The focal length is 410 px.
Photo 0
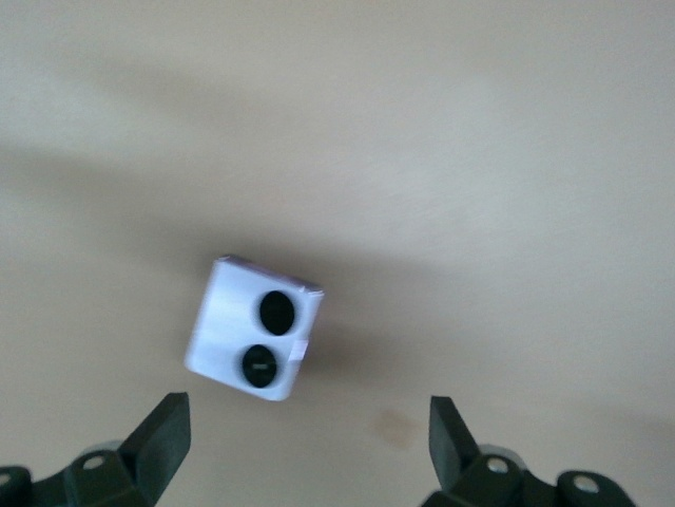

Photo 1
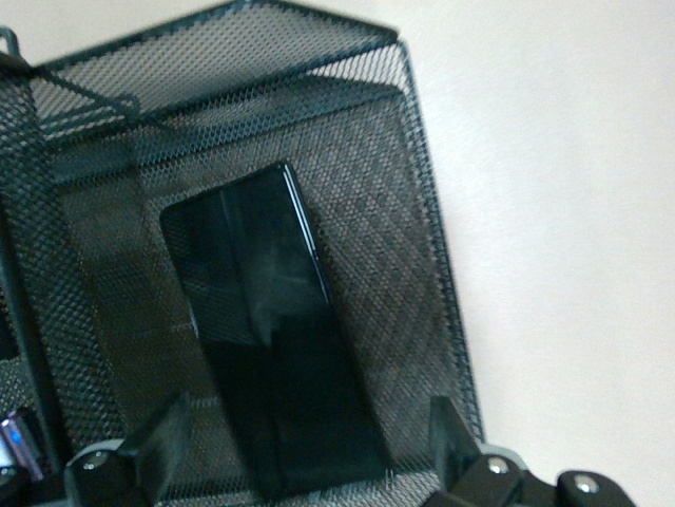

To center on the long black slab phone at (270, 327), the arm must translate left.
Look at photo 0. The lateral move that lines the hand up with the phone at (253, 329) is 1.8 inches left.
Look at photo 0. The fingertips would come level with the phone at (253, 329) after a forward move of 4.5 inches.
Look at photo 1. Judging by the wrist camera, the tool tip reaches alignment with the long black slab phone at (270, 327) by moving up.
